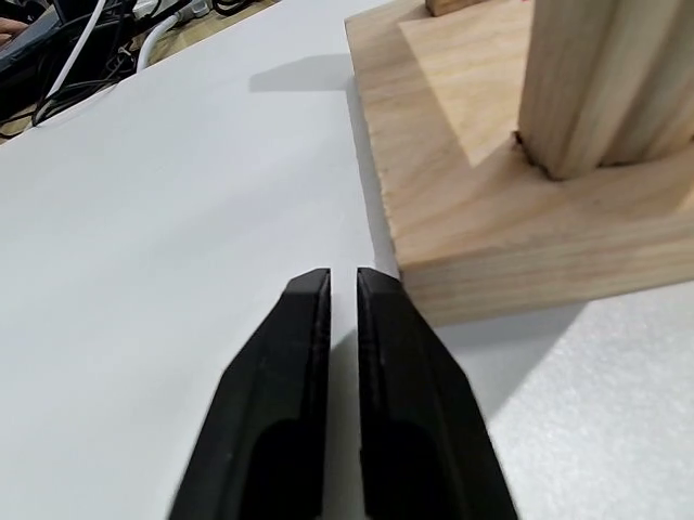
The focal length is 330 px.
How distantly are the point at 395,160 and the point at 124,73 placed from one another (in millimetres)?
361

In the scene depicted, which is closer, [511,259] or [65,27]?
[511,259]

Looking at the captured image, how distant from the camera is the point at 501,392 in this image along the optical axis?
0.08m

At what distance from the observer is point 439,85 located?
11.7 cm

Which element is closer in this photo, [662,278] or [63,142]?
[662,278]

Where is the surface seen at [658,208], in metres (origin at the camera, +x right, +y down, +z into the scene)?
(0.065, -0.013, 0.067)

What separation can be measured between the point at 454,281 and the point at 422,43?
113mm

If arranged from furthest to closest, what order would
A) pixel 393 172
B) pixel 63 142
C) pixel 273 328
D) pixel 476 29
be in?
pixel 63 142 → pixel 476 29 → pixel 393 172 → pixel 273 328

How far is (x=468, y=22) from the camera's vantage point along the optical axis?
13.9cm

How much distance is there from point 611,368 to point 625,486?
2.5 cm

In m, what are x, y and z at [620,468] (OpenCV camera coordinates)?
(0.059, 0.042, 0.069)

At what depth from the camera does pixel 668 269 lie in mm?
81

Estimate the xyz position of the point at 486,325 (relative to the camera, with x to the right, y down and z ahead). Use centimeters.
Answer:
(4.0, 1.6, 9.4)

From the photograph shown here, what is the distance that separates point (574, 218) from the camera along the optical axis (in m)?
0.07

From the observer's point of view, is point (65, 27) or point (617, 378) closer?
point (617, 378)

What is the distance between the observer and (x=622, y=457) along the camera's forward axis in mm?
70

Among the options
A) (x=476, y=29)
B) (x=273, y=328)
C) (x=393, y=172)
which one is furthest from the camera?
(x=476, y=29)

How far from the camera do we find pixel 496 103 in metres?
0.10

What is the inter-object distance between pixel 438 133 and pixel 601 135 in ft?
0.14

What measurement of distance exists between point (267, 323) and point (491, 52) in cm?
12.6

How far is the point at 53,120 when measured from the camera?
29.5cm

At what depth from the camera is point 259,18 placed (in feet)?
0.96
